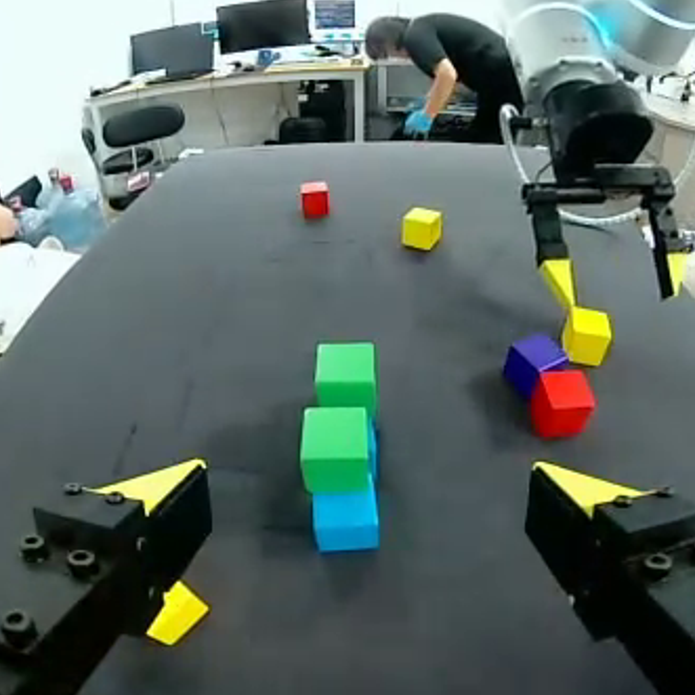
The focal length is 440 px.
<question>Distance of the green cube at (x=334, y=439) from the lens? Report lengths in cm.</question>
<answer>Around 19.0 cm</answer>
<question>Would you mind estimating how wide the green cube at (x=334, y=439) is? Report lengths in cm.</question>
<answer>Around 2.9 cm</answer>
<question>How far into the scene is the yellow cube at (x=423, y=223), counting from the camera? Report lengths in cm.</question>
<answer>Around 42.4 cm</answer>
